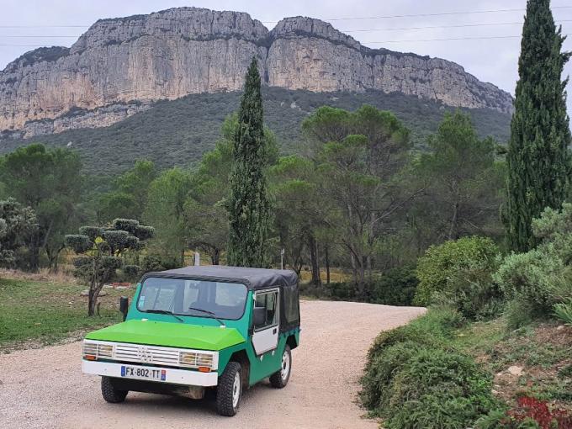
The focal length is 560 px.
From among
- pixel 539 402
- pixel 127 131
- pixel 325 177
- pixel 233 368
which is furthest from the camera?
pixel 127 131

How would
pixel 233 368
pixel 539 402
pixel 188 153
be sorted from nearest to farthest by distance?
pixel 539 402 < pixel 233 368 < pixel 188 153

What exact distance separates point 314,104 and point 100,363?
7546 centimetres

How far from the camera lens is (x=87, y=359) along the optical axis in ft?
20.4

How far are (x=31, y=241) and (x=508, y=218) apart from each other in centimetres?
3136

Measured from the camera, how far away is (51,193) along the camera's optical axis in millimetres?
37125

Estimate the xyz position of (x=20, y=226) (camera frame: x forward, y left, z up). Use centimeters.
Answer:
(2553, 1204, -55)

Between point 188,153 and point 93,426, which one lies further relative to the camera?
point 188,153

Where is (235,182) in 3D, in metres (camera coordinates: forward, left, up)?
(23.48, 2.09, 1.32)

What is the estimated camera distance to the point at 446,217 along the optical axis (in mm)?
31750

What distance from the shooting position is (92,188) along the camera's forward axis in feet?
152

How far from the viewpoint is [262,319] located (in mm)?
7066

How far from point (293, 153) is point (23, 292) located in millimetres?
19725

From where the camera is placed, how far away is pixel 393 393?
658cm

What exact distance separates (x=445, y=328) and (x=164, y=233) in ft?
89.6

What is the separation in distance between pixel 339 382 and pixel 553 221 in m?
6.07

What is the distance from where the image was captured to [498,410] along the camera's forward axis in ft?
17.4

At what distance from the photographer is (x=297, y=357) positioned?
35.9 feet

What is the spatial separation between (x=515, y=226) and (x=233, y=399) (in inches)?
418

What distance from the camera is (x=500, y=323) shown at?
10211 millimetres

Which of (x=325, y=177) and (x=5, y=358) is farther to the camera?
(x=325, y=177)

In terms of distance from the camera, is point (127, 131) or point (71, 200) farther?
point (127, 131)

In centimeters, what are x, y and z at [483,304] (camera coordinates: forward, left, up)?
(1220, -427, -194)
